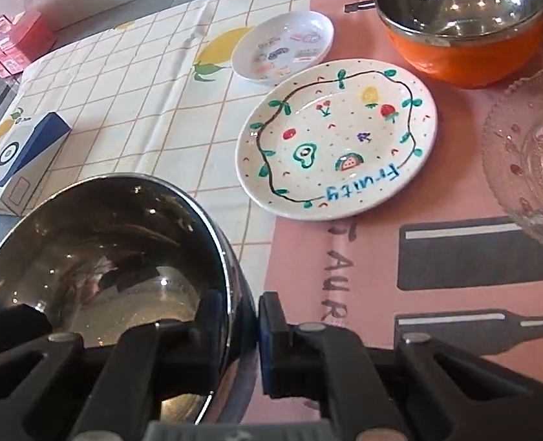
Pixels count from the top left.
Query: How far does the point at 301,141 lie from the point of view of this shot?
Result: Somewhere near 34.0 cm.
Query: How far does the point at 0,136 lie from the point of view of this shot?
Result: Somewhere near 54.9 cm.
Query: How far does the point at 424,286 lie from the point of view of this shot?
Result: Somewhere near 25.6 cm.
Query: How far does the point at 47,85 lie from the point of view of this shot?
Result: Somewhere near 57.5 cm.
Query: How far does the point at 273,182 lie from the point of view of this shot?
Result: Somewhere near 32.7 cm.
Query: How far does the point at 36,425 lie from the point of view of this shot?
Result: Somewhere near 6.2 cm.
